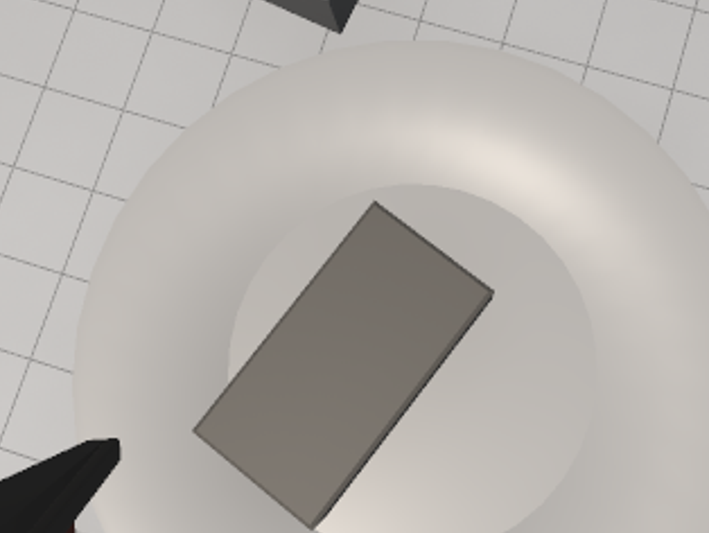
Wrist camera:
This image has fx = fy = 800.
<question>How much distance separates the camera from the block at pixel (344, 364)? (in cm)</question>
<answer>20.2 cm</answer>
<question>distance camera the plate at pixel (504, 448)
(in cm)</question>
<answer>22.1 cm</answer>
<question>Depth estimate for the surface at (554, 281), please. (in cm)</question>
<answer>22.5 cm</answer>
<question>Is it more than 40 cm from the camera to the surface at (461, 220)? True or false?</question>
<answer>false</answer>
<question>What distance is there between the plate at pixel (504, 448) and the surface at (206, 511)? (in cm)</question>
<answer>8.3 cm</answer>
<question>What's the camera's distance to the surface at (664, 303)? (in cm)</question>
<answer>21.2 cm</answer>
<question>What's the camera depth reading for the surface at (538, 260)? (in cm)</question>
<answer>22.6 cm</answer>
